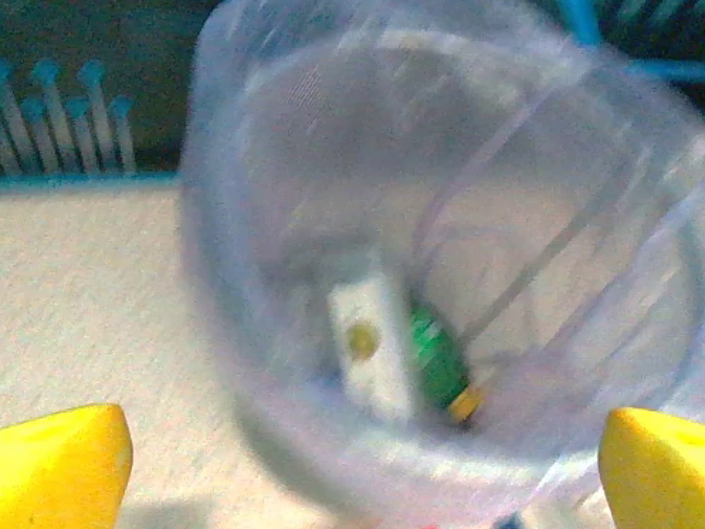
Length of the straight line joining the green bottle at x=440, y=363 and the bin at x=257, y=363, in cm? Round it. 32 centimeters
Can you measure the spot at pixel x=383, y=275 to the spot at pixel x=509, y=492, in cm? Round it. 24 centimeters
Is the camera more than 30 centimeters away from the bin at x=257, y=363? No
the depth at the spot at pixel x=606, y=160, in cm? Round it. 33 centimeters
Can you tell if the spot at pixel x=305, y=270 is more than 20 centimeters away from the camera? Yes
Estimate how far from the lens the spot at pixel x=654, y=95 is. Use cm. Round it. 30 centimeters
